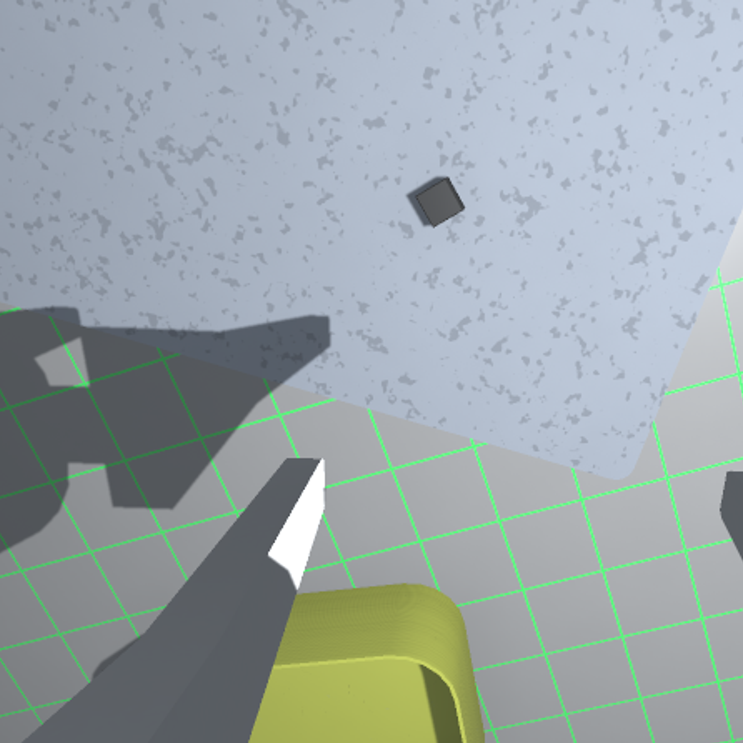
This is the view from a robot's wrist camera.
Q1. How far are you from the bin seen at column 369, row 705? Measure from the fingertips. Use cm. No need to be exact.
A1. Distance is 44 centimeters.

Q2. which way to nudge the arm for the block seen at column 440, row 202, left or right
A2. My answer: left.

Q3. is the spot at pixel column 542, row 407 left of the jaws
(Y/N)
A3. N

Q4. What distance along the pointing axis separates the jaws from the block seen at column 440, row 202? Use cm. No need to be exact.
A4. The block seen at column 440, row 202: 27 centimeters.

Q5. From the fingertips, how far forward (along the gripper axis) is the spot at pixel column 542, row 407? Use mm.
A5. Roughly 285 millimeters.

